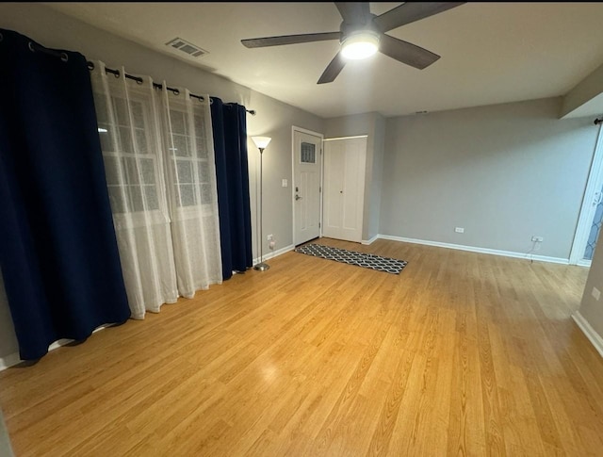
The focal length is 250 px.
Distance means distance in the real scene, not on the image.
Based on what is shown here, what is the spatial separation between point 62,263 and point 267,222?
2.43m

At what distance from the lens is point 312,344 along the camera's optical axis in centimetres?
208

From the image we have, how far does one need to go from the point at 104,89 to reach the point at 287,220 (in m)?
2.89

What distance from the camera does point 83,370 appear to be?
1.79m

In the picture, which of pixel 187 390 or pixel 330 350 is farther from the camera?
pixel 330 350

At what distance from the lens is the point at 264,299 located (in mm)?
2793

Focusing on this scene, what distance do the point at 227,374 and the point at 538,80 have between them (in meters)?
4.57

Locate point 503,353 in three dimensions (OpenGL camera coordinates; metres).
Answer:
(1.62, -1.00, -1.98)

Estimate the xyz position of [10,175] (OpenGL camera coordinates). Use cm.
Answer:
(-196, 35, -166)

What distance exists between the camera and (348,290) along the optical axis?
9.86ft

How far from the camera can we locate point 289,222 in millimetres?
4410

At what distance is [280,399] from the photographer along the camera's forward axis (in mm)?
1573

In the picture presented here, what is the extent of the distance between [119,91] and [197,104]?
75cm

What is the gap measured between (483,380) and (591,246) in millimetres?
3749

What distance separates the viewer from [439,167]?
15.0 ft

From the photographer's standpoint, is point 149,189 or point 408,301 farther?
point 408,301

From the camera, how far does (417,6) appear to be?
1.31 metres

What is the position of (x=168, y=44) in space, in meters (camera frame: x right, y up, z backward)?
(-1.19, 1.65, -2.21)

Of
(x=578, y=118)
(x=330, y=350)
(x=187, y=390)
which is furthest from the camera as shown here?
(x=578, y=118)

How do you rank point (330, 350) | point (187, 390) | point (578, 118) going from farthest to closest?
point (578, 118) > point (330, 350) > point (187, 390)

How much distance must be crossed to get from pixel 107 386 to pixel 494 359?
2808 mm

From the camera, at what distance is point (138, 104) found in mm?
2242

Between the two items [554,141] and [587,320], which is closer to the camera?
[587,320]
